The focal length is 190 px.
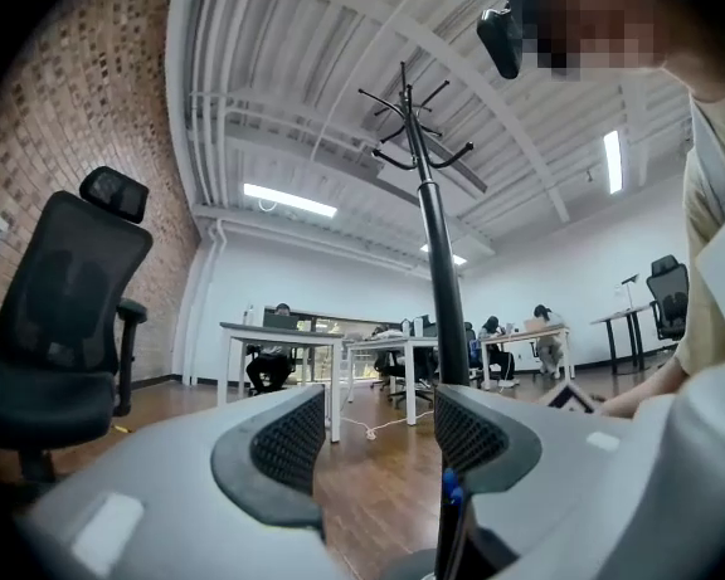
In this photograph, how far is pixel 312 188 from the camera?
264.9 centimetres

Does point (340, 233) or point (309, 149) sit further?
point (340, 233)

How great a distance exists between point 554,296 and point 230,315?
557.0 cm

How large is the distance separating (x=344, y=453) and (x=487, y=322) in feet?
9.118

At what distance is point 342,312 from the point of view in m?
3.779

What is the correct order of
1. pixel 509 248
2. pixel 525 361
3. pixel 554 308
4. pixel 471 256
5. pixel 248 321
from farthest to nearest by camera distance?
pixel 471 256, pixel 509 248, pixel 525 361, pixel 554 308, pixel 248 321

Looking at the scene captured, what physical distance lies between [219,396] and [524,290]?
15.064ft

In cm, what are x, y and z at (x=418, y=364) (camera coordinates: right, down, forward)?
(61.4, 82.8, 195.8)

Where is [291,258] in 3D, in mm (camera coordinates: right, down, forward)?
(-1352, -599, 3511)

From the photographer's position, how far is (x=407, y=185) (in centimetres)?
219.7

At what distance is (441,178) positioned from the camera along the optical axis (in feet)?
6.685

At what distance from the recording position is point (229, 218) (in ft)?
7.898

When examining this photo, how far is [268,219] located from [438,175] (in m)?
2.517

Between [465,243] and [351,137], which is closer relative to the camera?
[351,137]

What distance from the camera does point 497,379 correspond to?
2.438 m

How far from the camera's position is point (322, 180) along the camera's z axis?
8.264 feet

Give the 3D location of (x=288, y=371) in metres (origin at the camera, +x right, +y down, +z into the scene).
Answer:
(-0.863, 0.939, 2.041)

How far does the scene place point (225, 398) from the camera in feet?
2.876

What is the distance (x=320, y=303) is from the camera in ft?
11.781

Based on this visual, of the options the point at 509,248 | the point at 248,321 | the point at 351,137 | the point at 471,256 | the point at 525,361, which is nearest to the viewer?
the point at 248,321

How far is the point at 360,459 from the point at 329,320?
295.6 cm

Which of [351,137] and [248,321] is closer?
[248,321]

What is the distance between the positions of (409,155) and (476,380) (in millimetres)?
3456
